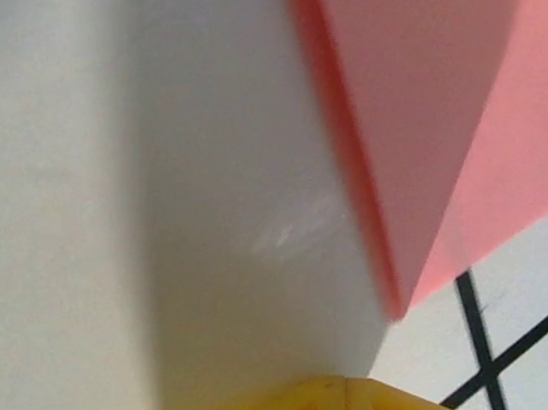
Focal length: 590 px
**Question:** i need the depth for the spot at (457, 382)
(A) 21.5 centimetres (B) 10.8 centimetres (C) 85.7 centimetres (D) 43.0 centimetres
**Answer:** B

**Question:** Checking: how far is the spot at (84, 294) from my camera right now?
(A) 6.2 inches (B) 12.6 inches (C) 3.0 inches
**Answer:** C

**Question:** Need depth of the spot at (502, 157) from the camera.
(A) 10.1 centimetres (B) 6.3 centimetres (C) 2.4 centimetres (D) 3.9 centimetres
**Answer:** A

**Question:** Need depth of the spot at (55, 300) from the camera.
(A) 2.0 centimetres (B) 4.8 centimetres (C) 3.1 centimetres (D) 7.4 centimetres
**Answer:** D

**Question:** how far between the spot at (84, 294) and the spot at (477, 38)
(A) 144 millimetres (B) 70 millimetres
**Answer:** B

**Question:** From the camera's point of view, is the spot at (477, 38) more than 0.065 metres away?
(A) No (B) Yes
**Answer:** B

